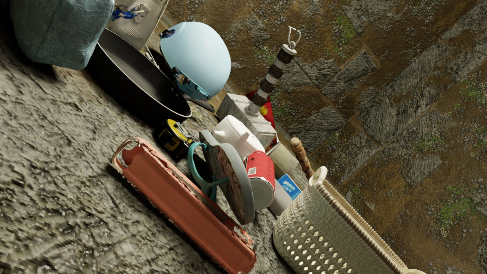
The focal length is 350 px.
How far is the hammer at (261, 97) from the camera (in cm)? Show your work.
Edges: (301, 32), (243, 124)
Physical size across the line of sight ~ 28.2 cm
Apparent size = sqrt((301 - 243)**2 + (124 - 32)**2) = 109 px
Distance from the camera = focal length * physical size / apparent size = 350 * 28.2 / 109 = 90.6 cm
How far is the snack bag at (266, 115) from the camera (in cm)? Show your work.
Edges: (254, 90), (274, 145)
Physical size across the line of sight ~ 17.1 cm
Apparent size = sqrt((274 - 254)**2 + (145 - 90)**2) = 59 px
Distance from the camera = focal length * physical size / apparent size = 350 * 17.1 / 59 = 101.4 cm
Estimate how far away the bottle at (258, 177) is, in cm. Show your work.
Edges: (255, 151), (267, 206)
Physical size across the line of sight ~ 10.7 cm
Apparent size = sqrt((267 - 255)**2 + (206 - 151)**2) = 56 px
Distance from the camera = focal length * physical size / apparent size = 350 * 10.7 / 56 = 66.9 cm
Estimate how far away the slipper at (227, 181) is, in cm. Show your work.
Edges: (199, 133), (254, 216)
Physical size across the line of sight ~ 13.4 cm
Apparent size = sqrt((254 - 199)**2 + (216 - 133)**2) = 100 px
Distance from the camera = focal length * physical size / apparent size = 350 * 13.4 / 100 = 46.9 cm
